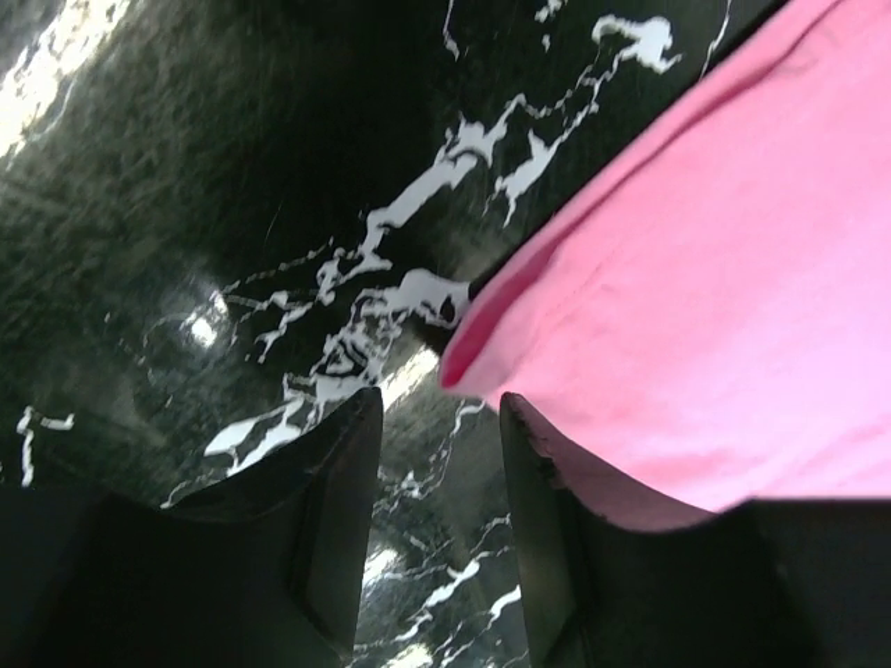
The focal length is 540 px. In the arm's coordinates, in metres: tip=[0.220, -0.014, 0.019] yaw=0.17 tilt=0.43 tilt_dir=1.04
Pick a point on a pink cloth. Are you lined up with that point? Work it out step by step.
Pink cloth: at (691, 320)
Spot straight below the gripper: (429, 385)
Offset right in the image ≈ 0.086 m
Offset up in the image ≈ 0.011 m
Image right, in the arm's axes = (cos(yaw), sin(yaw)) = (cos(0.17), sin(0.17)) = (0.986, 0.169)
Image up, in the arm's axes = (-sin(yaw), cos(yaw)) = (-0.169, 0.986)
Move = offset right × image right + offset up × image up = 0.086 × (0.986, 0.169) + 0.011 × (-0.169, 0.986) = (0.083, 0.025) m
New position = tip + move = (0.220, -0.014) + (0.083, 0.025) = (0.303, 0.011) m
Distance to move = √(0.083² + 0.025²) = 0.087 m
Lined up (within 0.02 m)? 0.087 ≥ 0.02, so no
